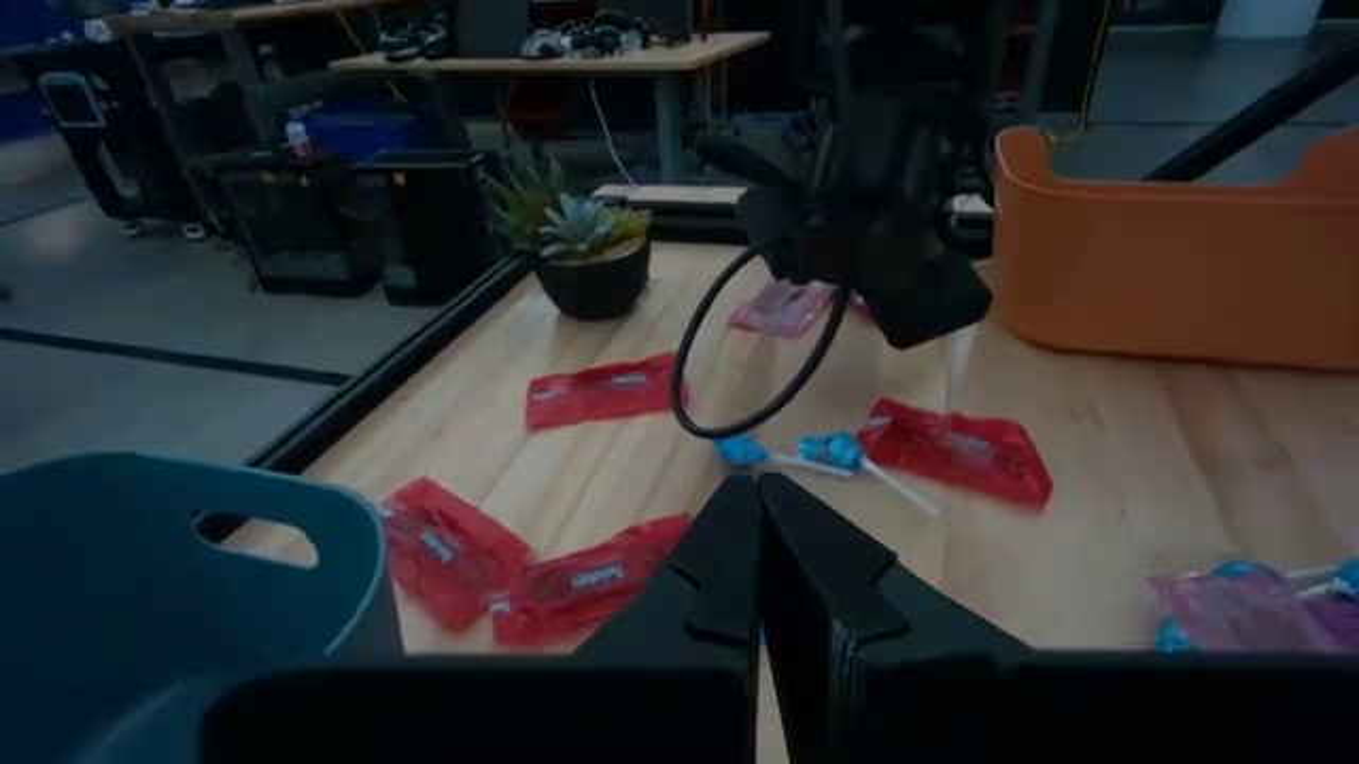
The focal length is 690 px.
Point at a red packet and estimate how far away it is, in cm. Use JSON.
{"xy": [610, 391], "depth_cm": 48.0}
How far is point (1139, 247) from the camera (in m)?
0.426
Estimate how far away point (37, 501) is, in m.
0.251
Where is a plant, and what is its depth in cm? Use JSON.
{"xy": [531, 189], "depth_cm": 54.9}
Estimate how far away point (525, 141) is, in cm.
340.8
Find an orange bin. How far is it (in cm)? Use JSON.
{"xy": [1149, 268], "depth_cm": 43.2}
